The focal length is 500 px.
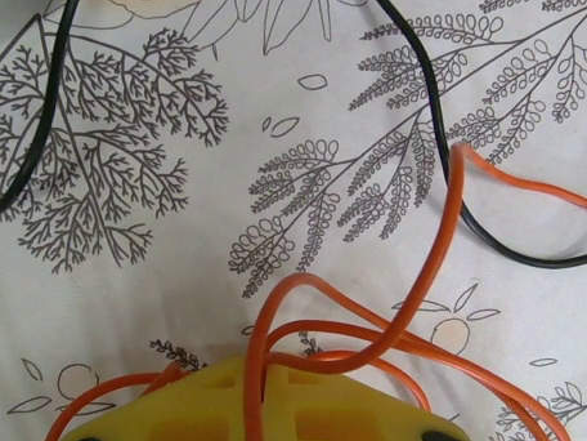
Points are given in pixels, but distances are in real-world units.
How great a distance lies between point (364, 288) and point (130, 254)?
0.046 meters

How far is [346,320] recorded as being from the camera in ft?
0.331

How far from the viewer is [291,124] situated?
0.096 m

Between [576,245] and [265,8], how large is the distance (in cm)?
8.0

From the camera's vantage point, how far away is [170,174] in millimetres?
92

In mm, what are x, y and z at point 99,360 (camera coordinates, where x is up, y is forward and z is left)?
(-26, 92, 36)

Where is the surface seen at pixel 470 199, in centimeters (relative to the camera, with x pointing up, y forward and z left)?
(0.4, 10.4, -3.5)

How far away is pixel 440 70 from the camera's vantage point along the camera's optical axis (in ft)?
0.330

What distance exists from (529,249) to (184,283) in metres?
0.070

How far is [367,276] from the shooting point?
0.101 meters

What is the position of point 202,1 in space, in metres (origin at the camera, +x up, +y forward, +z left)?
(0.041, 0.091, 0.017)

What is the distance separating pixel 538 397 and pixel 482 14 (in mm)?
80

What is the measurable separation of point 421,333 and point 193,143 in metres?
0.059

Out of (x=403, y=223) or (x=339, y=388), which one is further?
(x=403, y=223)

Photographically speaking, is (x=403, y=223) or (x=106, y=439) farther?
(x=403, y=223)

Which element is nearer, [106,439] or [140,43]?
[106,439]

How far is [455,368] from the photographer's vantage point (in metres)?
0.103

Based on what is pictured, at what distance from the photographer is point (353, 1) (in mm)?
96

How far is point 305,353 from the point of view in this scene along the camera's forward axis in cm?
10.0

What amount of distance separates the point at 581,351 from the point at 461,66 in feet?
0.212

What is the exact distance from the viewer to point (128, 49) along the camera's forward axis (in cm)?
8.9
